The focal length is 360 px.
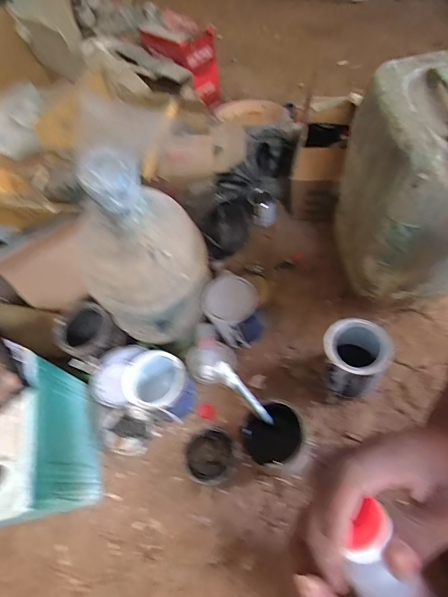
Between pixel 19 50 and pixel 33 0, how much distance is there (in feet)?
1.922

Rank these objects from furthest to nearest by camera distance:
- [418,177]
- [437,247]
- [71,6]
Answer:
1. [71,6]
2. [437,247]
3. [418,177]

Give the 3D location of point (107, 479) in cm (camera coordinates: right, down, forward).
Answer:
(-23.1, 36.1, 70.0)

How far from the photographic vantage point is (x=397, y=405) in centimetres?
69.5

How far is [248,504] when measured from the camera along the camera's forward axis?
644mm

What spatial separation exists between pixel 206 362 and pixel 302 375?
20.8 cm

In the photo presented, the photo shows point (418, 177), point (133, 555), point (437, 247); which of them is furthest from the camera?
point (133, 555)

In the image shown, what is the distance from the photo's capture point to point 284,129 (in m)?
1.169

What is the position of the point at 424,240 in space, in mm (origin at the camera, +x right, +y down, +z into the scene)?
(310, -89, 545)

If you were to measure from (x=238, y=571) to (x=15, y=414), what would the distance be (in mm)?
452

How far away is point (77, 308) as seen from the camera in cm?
75.2

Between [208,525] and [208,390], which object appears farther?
[208,390]

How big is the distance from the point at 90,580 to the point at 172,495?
19.2 cm

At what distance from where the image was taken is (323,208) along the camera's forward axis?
3.093 ft

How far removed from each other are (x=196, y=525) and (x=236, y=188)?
0.718 metres

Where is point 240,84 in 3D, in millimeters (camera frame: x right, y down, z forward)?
(78, -971, 1651)

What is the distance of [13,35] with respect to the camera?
1.127 metres

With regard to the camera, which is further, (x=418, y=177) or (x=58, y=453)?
(x=58, y=453)

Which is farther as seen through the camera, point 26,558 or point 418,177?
point 26,558

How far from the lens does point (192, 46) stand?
116.0 centimetres

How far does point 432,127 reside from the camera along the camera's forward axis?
0.513 m

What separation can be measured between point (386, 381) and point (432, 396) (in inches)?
3.54

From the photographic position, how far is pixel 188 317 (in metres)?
0.733
